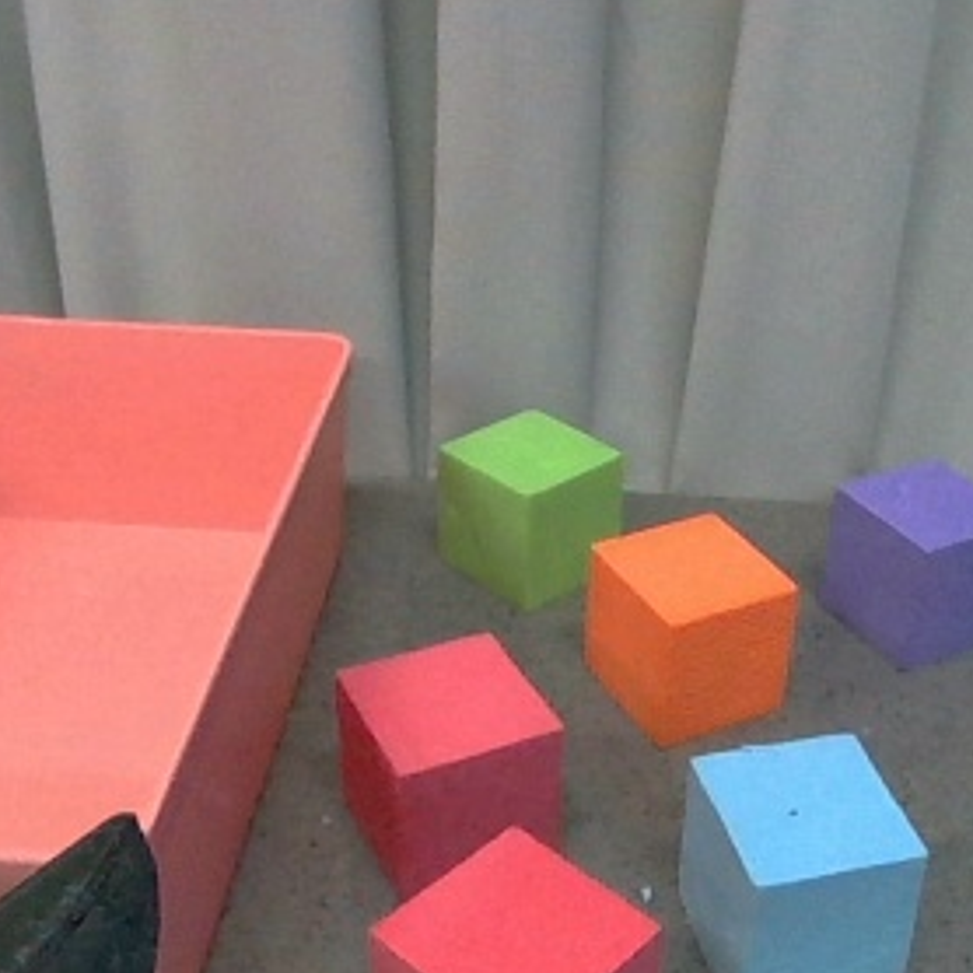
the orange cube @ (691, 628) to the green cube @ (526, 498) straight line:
11.2 cm.
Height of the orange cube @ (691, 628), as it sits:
6.2 cm.
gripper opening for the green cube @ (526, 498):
8.3 cm.
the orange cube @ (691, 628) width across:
9.0 cm.
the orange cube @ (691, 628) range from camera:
52.3 cm.
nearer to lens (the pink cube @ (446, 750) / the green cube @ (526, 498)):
The pink cube.
